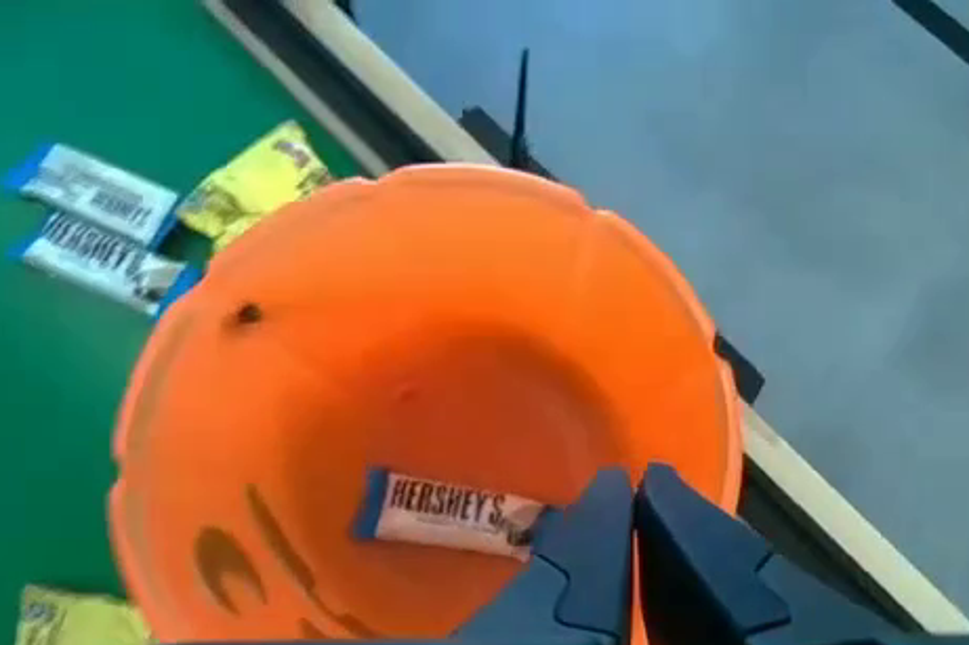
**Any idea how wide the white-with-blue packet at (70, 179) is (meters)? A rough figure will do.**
0.03

